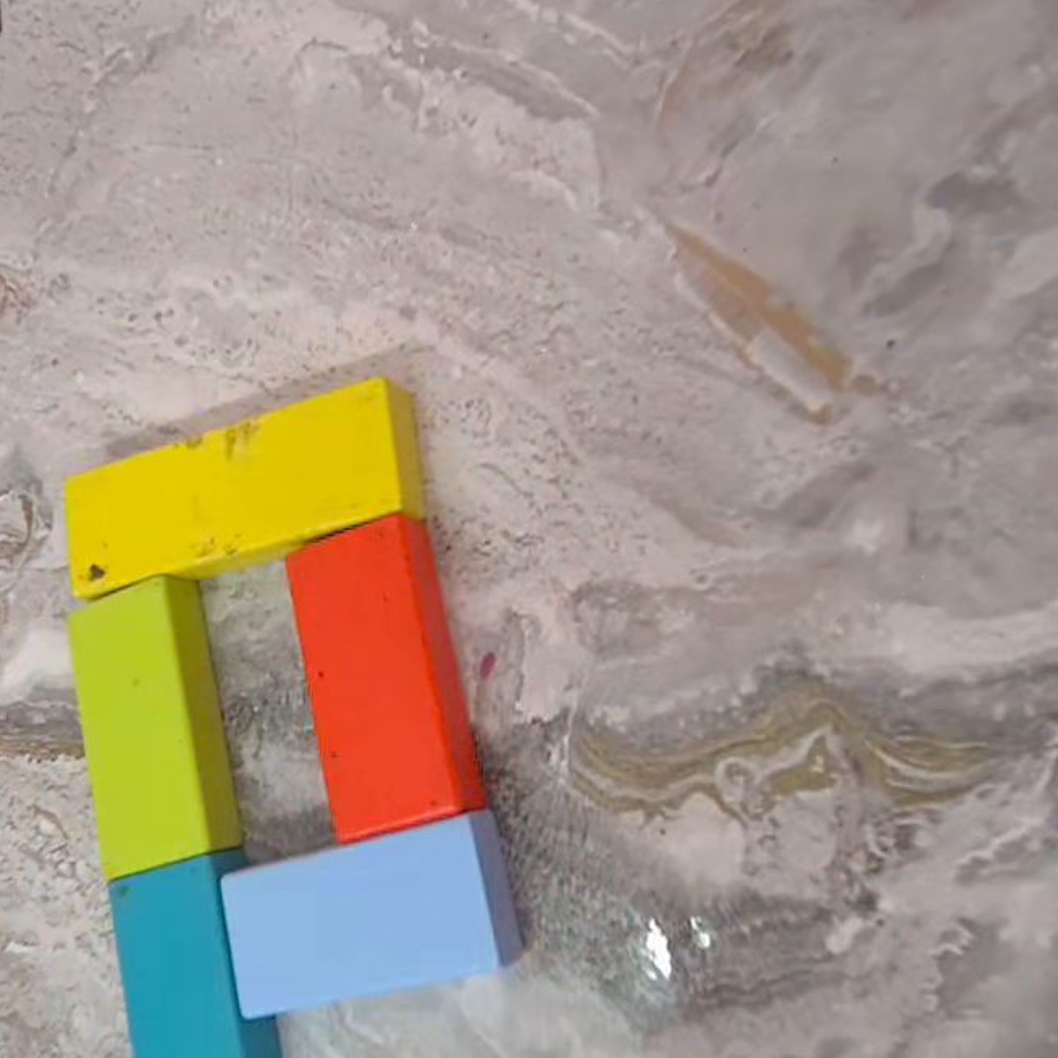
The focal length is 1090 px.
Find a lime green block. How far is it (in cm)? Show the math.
Pixel: (146, 675)
Edge pixels: (82, 736), (218, 716)
Size in pixels = √((218 − 82)² + (736 − 716)²) = 137 px
True size ≈ 3.3 cm
Depth = focal length × true size / size in pixels = 1090 × 3.3 / 137 = 26.3 cm
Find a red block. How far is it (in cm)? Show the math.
Pixel: (393, 722)
Edge pixels: (350, 529), (413, 826)
Size in pixels = √((413 − 350)² + (826 − 529)²) = 304 px
True size ≈ 5.9 cm
Depth = focal length × true size / size in pixels = 1090 × 5.9 / 304 = 21.2 cm
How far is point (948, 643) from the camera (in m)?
0.198
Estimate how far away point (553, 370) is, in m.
0.234
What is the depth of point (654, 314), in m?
0.227
